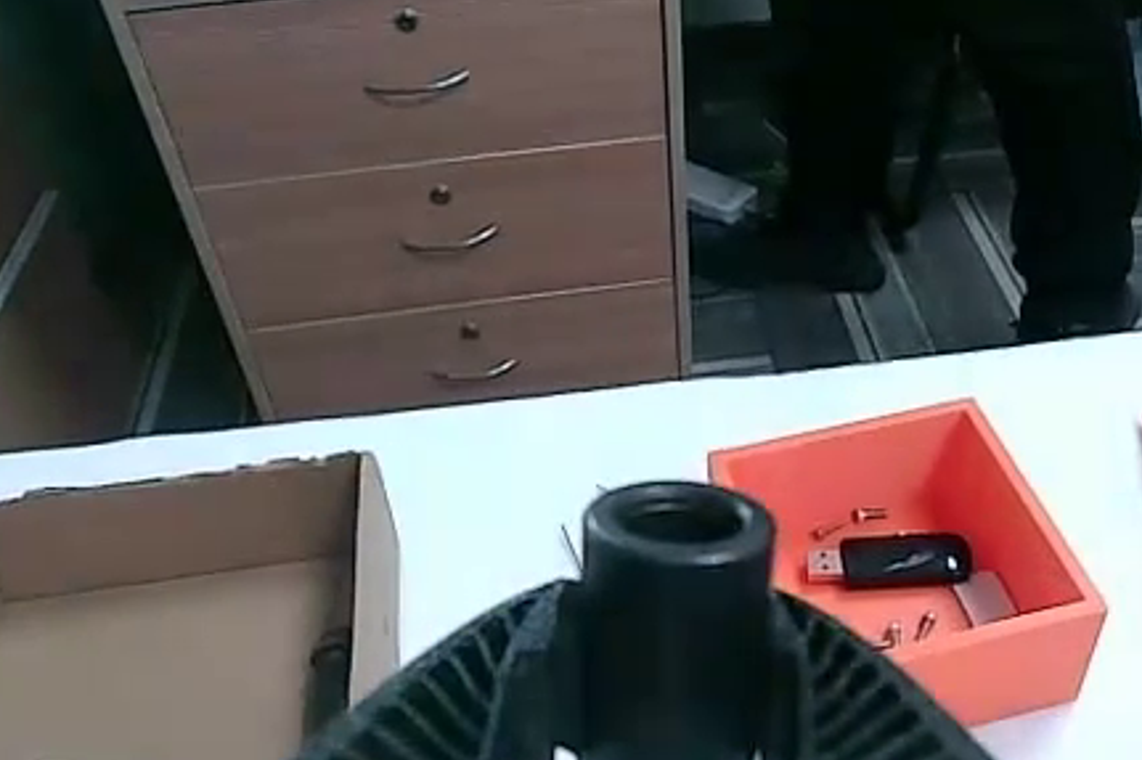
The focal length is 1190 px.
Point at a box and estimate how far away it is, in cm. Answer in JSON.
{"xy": [931, 464], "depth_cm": 43.9}
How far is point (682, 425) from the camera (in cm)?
49.2
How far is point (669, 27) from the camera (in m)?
1.096
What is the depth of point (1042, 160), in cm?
125.8
